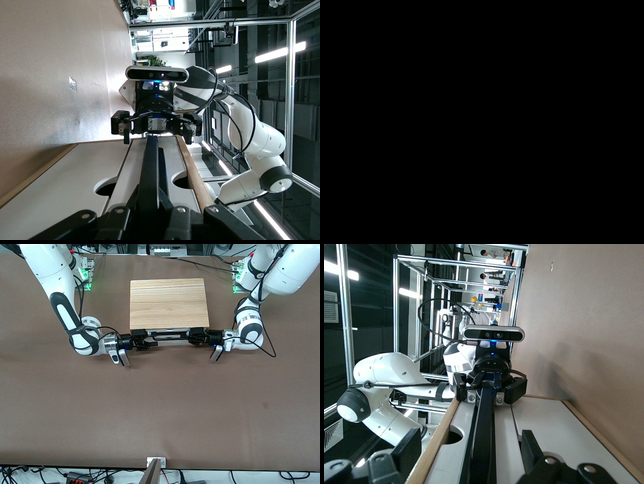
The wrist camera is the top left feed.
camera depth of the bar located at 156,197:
12.7 cm
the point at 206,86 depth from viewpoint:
46.7 cm
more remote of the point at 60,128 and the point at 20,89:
the point at 60,128
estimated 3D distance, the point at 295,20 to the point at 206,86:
144.7 cm
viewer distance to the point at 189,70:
44.6 cm
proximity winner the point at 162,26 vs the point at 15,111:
the point at 15,111
